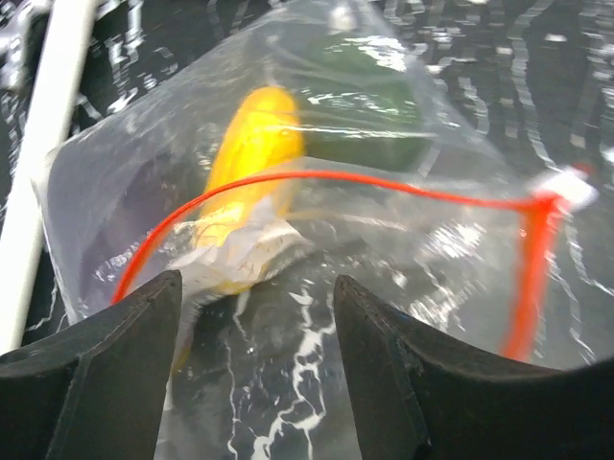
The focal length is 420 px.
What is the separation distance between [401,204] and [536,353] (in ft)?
0.35

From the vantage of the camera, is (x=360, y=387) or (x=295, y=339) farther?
(x=295, y=339)

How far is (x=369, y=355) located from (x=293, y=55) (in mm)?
219

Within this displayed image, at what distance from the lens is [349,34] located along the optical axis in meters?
0.26

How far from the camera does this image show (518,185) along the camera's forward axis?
24.3 cm

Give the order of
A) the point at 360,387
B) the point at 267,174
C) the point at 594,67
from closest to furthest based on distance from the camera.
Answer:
the point at 360,387, the point at 267,174, the point at 594,67

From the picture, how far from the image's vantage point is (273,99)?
10.01 inches

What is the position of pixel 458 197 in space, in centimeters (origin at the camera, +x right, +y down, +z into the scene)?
(8.5, -1.8, 24.5)

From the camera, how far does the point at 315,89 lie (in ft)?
0.86

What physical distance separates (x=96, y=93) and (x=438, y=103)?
23.0cm

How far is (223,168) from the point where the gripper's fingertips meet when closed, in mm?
105

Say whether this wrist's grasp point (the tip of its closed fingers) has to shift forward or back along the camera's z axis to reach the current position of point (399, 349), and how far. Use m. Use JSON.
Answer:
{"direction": "back", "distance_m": 0.065}

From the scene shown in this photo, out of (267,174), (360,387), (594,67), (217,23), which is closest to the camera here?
(360,387)

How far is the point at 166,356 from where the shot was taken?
0.407 ft

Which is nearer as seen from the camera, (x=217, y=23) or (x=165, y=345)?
(x=165, y=345)

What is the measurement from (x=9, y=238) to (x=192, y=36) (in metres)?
0.18

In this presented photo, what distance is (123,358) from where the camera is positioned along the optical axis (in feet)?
0.28

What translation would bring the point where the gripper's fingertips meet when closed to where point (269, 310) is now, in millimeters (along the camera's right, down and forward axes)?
(-5, 30, 102)

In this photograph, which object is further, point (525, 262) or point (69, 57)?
point (69, 57)

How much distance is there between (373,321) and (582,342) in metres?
0.19

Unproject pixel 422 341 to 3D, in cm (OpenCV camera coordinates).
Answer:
(2.3, 2.3, 8.8)

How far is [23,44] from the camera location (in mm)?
273

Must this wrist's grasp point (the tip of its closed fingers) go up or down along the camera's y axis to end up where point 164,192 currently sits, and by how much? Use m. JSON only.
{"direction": "up", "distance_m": 0.043}

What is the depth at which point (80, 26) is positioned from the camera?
0.26m

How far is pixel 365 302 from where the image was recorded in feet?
0.37

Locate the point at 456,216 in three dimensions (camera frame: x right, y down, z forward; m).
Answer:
(0.083, -0.008, 0.244)

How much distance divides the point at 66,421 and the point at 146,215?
20.0cm
